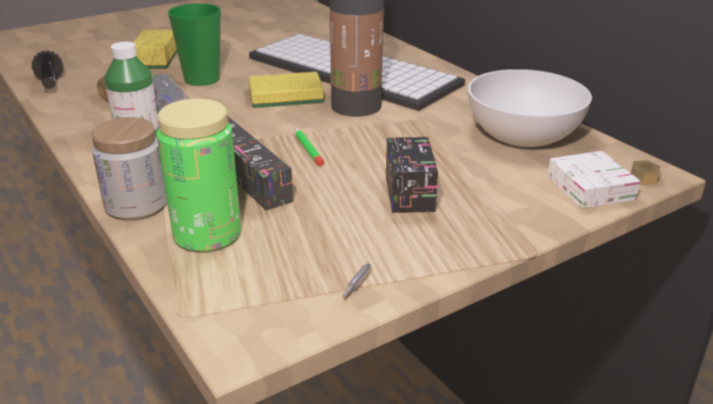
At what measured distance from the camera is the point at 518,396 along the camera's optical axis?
1552 mm

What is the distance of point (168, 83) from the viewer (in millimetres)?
1067

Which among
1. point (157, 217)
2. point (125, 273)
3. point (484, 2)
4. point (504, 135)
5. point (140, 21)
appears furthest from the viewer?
point (140, 21)

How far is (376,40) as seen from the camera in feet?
3.359

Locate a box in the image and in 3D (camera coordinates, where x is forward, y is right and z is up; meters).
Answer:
(593,179), at (0.856, 0.277, 0.026)

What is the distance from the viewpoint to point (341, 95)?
3.479 feet

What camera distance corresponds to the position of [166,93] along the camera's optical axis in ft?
3.402

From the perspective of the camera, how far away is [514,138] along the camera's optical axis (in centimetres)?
95.1

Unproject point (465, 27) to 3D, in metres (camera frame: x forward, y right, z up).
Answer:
(1.361, 0.203, 0.325)

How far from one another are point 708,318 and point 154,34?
3.305ft

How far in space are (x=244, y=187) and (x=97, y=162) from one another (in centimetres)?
17.1

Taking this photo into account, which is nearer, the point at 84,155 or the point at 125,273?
the point at 125,273

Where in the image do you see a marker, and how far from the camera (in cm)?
(309, 147), 95.9 cm

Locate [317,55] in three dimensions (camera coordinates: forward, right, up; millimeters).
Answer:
(1243, -66, 248)

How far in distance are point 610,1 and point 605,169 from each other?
334 mm

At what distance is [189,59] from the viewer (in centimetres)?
114.3

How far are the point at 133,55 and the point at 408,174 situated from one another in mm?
403

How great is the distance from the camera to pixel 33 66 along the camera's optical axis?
1164mm

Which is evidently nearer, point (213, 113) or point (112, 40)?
point (213, 113)
